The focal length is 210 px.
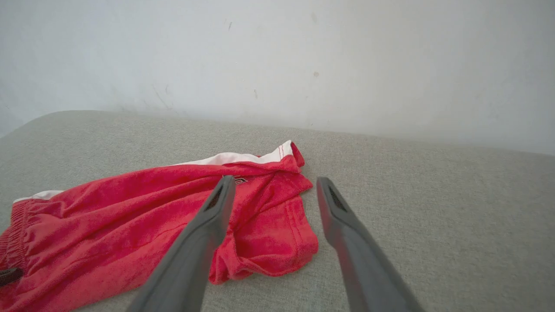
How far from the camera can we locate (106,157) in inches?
12.62

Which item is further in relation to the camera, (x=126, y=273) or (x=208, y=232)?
(x=126, y=273)

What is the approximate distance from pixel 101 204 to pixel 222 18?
1.099 feet

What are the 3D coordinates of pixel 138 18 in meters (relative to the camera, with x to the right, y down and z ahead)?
(-0.268, -0.268, 0.407)

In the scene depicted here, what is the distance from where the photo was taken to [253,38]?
37.4cm

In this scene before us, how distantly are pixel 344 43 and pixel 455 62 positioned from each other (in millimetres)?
168

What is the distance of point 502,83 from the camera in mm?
310

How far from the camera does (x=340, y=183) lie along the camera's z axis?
248 millimetres

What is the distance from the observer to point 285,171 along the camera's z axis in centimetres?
24.0

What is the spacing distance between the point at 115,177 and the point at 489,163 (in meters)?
0.456

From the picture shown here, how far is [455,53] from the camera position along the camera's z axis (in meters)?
0.304

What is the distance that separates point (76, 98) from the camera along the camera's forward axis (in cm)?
63.7

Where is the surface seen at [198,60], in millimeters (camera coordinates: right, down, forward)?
(-157, -192, 433)

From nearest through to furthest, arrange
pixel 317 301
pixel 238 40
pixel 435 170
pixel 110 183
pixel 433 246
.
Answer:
pixel 317 301
pixel 433 246
pixel 110 183
pixel 435 170
pixel 238 40

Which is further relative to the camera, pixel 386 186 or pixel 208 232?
pixel 386 186

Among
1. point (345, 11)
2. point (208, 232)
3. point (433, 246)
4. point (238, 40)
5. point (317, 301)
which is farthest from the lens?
point (238, 40)

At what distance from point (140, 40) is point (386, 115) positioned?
1.715ft

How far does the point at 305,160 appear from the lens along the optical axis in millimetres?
286

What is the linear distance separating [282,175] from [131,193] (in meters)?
0.165

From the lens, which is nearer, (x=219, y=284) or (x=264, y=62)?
(x=219, y=284)

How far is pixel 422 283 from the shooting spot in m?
0.166

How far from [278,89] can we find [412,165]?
0.273m

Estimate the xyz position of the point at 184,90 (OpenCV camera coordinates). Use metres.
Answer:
(-0.211, -0.151, 0.495)
